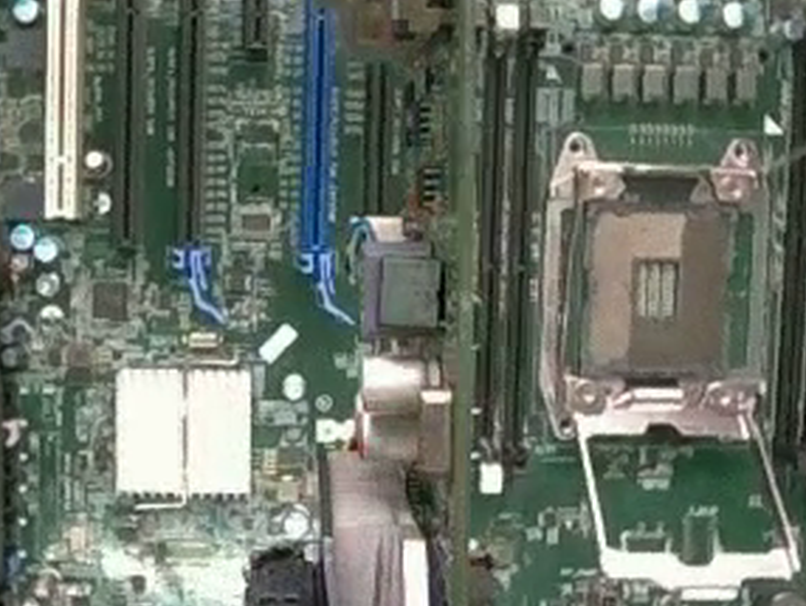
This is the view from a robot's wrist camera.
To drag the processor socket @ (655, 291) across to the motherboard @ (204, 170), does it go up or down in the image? up
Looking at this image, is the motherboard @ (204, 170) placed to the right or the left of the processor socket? left
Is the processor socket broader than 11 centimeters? no
